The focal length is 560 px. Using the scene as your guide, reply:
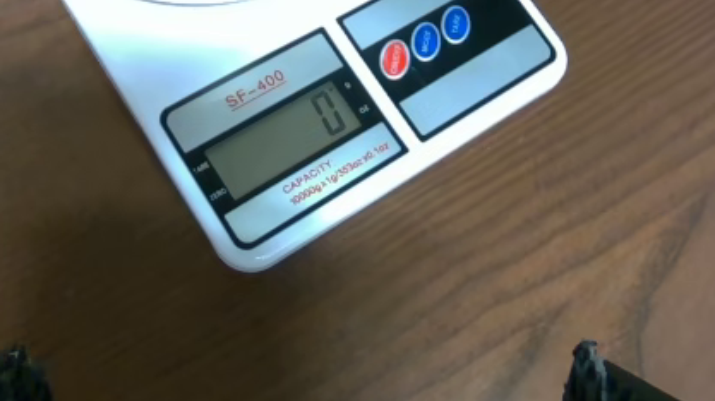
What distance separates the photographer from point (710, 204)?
0.725ft

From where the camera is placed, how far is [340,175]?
0.620 ft

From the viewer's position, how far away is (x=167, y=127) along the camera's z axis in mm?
181

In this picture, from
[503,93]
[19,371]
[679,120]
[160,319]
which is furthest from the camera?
[679,120]

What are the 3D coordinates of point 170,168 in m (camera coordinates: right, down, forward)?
(-0.061, -0.010, 0.178)

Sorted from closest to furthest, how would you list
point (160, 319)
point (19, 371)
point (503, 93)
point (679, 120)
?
1. point (19, 371)
2. point (160, 319)
3. point (503, 93)
4. point (679, 120)

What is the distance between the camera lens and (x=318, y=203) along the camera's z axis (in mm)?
185

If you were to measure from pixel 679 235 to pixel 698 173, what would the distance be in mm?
28

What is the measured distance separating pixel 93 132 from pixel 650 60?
0.740ft

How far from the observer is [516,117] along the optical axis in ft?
0.731

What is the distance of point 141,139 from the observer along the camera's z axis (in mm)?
199

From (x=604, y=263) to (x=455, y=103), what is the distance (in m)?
0.078

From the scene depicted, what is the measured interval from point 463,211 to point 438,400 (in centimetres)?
6.6

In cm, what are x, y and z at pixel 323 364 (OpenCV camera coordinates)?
(-1.2, 5.3, 18.2)

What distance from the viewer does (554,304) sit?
200 mm

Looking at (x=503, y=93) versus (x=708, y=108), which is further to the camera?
(x=708, y=108)

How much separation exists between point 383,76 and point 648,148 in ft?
0.360

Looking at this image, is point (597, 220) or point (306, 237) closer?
point (306, 237)

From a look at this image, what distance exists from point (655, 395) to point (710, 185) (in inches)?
6.72

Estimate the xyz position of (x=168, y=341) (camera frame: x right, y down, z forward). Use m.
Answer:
(-0.062, 0.046, 0.178)

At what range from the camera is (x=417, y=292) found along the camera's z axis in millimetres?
195

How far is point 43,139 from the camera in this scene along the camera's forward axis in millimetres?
194

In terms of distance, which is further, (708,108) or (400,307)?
(708,108)
